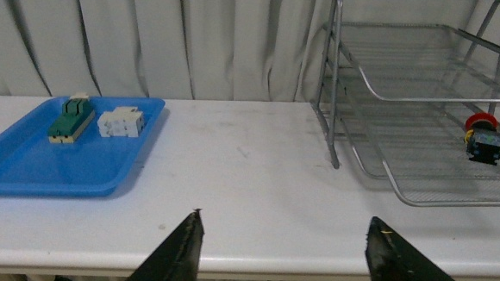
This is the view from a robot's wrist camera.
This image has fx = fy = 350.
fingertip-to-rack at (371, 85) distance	39.9 centimetres
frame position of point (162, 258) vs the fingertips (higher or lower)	lower
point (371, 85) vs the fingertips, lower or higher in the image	higher
